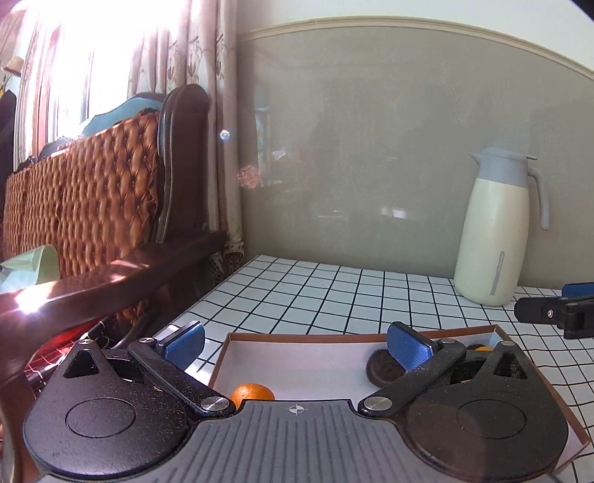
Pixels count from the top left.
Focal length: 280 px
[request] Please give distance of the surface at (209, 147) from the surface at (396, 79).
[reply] About 42.9 cm.
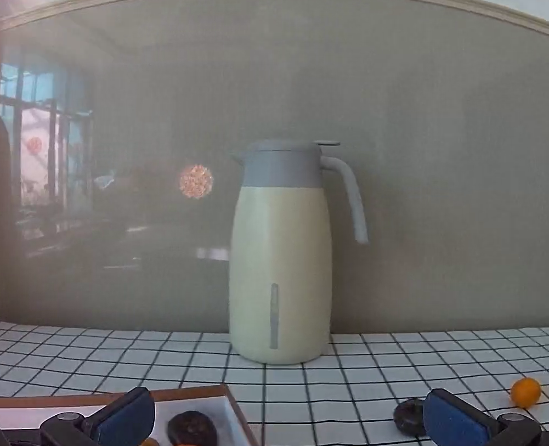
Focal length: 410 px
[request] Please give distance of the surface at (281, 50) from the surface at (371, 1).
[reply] About 17.1 cm.
